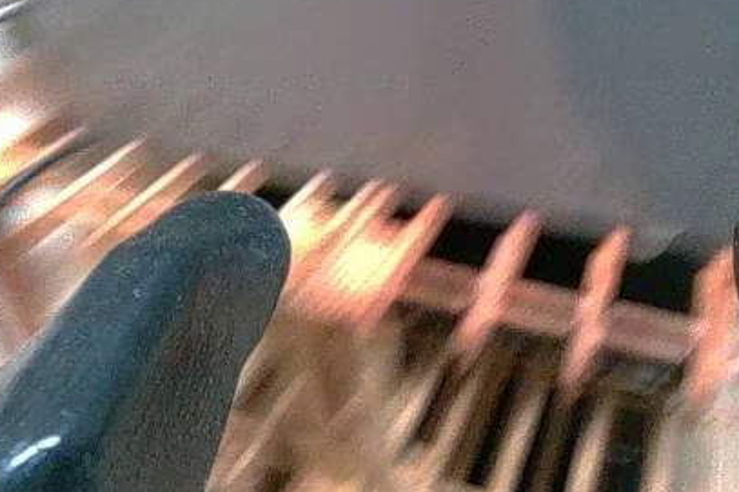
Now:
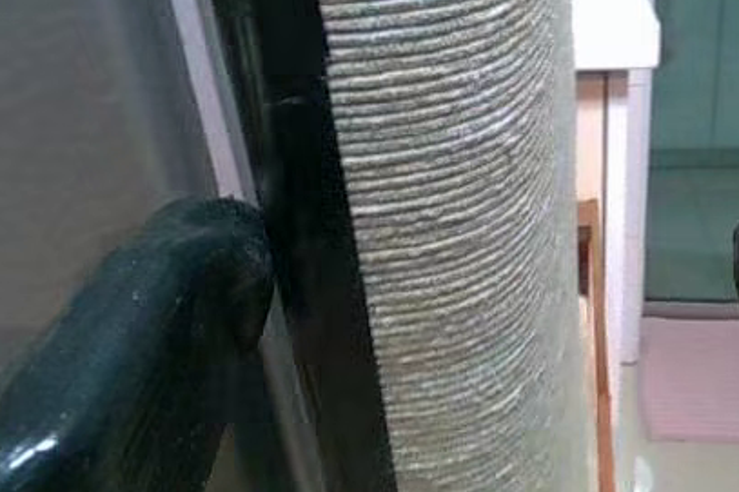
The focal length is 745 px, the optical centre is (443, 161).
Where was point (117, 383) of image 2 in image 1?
on the gripper
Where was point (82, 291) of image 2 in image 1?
on the gripper
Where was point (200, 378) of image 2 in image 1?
on the gripper
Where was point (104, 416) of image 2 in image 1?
on the gripper
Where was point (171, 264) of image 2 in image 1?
on the gripper
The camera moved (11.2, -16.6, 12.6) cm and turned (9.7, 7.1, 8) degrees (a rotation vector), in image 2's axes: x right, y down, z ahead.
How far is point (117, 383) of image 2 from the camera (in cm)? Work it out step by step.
In image 1: it moves with the camera, so can't triangulate
Depth by eye: about 6.2 cm
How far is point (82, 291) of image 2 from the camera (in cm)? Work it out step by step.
In image 1: it moves with the camera, so can't triangulate
Depth by eye: about 7.1 cm
